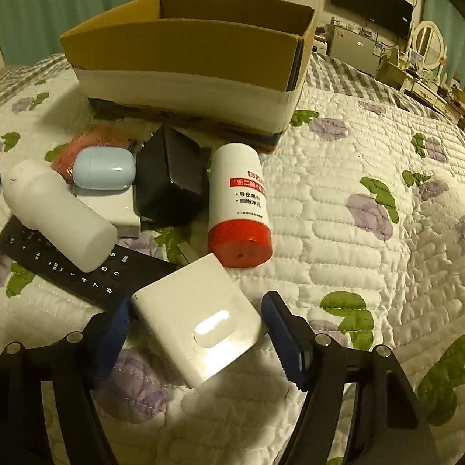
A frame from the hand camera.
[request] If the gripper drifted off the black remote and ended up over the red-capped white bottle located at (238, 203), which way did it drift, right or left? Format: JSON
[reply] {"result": "right"}
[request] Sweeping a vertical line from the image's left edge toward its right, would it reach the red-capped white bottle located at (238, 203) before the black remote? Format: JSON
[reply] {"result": "no"}
